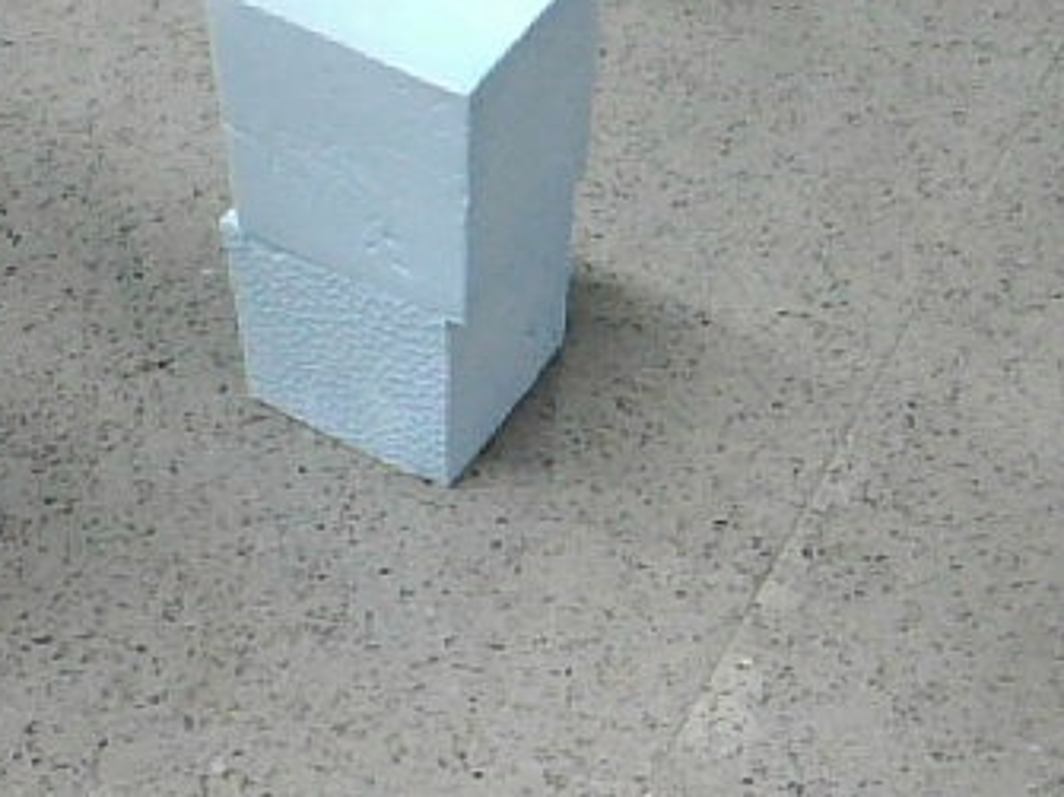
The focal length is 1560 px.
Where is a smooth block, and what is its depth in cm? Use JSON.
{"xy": [408, 39], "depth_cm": 29.9}
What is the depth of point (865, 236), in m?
0.452
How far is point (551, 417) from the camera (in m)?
0.406
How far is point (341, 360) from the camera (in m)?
0.372
